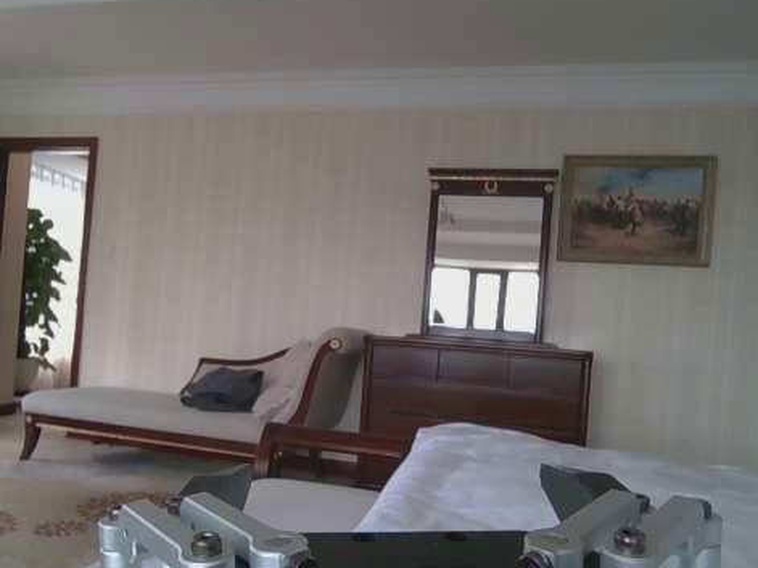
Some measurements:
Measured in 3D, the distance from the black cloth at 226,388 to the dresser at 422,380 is 3.6 ft.
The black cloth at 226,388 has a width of 0.8 ft.
